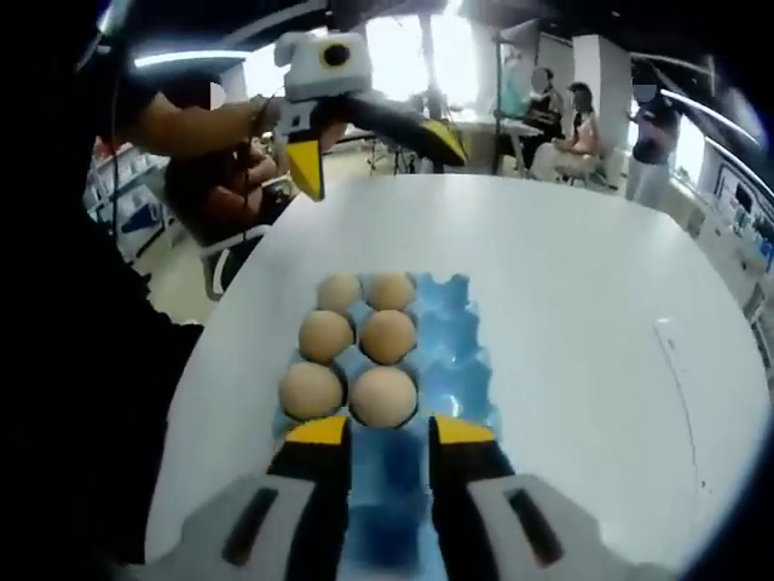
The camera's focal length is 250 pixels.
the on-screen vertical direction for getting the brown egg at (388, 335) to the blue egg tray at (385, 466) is down
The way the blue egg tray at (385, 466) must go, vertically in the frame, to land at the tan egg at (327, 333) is up.
